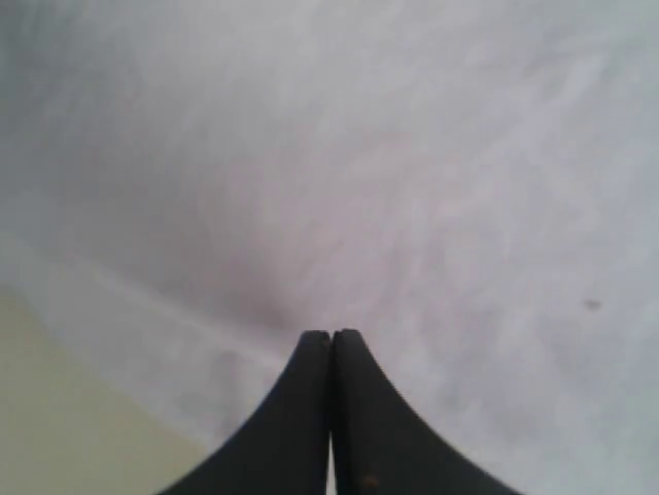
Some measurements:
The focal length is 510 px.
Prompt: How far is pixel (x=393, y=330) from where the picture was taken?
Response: That's 15.6cm.

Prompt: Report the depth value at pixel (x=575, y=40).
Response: It's 14.0cm away.

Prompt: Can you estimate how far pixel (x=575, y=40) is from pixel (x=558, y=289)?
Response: Straight line: 6.9cm.

